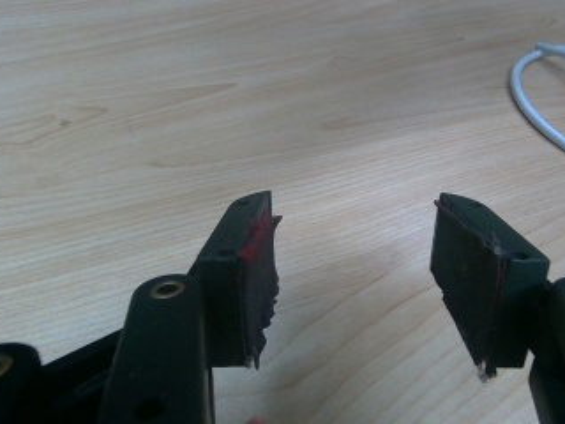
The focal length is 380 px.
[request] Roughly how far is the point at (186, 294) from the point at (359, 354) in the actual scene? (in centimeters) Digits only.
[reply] 8.8
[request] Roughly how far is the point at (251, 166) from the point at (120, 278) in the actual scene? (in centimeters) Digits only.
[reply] 7.7
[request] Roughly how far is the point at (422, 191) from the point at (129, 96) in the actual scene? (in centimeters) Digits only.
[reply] 17.0
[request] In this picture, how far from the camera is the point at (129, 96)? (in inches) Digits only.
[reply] 8.9
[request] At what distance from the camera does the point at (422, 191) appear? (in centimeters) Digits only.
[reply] 18.3
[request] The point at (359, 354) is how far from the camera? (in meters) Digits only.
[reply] 0.137
